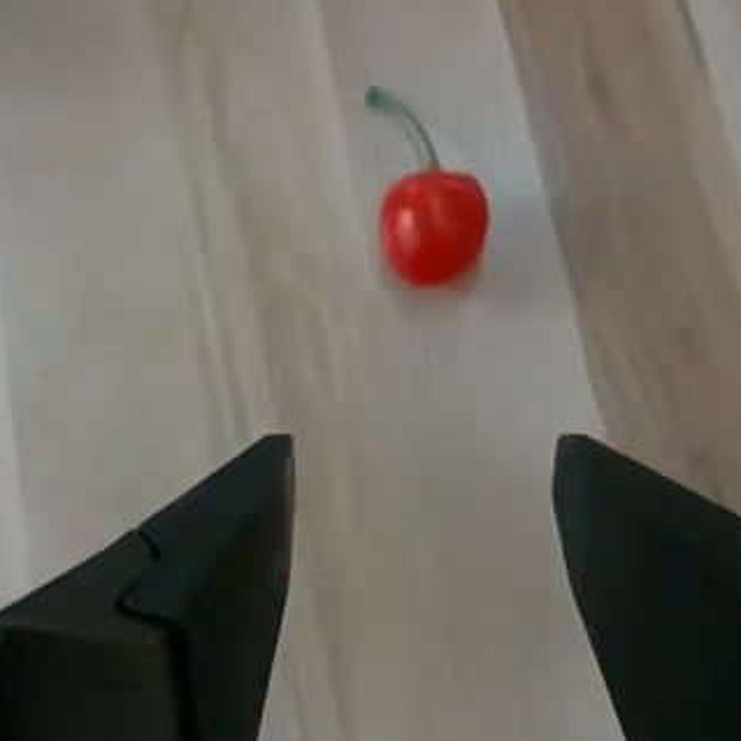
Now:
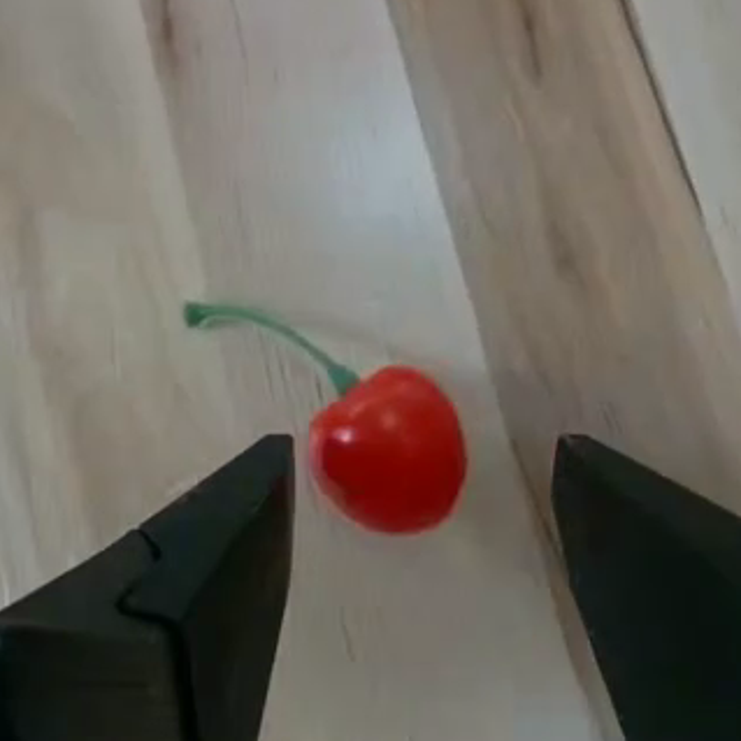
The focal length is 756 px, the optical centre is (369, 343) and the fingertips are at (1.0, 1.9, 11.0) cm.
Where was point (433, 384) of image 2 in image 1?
[477, 185]
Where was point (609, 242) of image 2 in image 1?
[635, 83]
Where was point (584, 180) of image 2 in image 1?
[620, 45]
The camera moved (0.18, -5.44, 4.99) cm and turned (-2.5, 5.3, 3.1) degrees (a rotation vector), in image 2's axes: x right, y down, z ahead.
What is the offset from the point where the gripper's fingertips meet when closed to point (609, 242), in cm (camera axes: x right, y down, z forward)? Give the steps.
In image 1: (635, 83)
Lens distortion: small
Without the rotation = (635, 83) rotated by (2.5, -5.3, -3.1) degrees = (547, 41)
Shift in y = 41 - 242 = -201 px
Pixels from centre = 41 - 343 = -302 px
Depth = (focal length * move down - pixels from centre * move ahead) / shift = (756 * (-5.44) - (-302) * 4.99) / (-201) = (-4112.64 - (-1506.98)) / (-201) = -2605.66 / (-201) = 13.0 cm
Right of the camera = (x - centre x) * depth / focal length = (609 - 369) * 13.0 / 756 = 4.1 cm
Down from the camera = (y - centre y) * depth / focal length = (242 - 343) * 13.0 / 756 = -1.7 cm
Offset = (right, down, depth) - fingertips = (4.1, -1.7, 13.0) - (1.0, 1.9, 11.0) = (3.1, -3.6, 2.0) cm
Would closing now pinch that exact spot? no
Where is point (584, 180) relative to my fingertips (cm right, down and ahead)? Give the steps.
In image 1: (620, 45)
Lens distortion: small
Without the rotation = (620, 45) rotated by (2.5, -5.3, -3.1) degrees = (531, 3)
Shift in y = 3 - 180 = -177 px
Pixels from centre = 3 - 343 = -340 px
Depth = (focal length * move down - pixels from centre * move ahead) / shift = (756 * (-5.44) - (-340) * 4.99) / (-177) = (-4112.64 - (-1696.6)) / (-177) = -2416.04 / (-177) = 13.6 cm
Right of the camera = (x - centre x) * depth / focal length = (584 - 369) * 13.6 / 756 = 3.9 cm
Down from the camera = (y - centre y) * depth / focal length = (180 - 343) * 13.6 / 756 = -2.9 cm
Offset = (right, down, depth) - fingertips = (3.9, -2.9, 13.6) - (1.0, 1.9, 11.0) = (2.9, -4.8, 2.6) cm
Would closing now pinch that exact spot? no
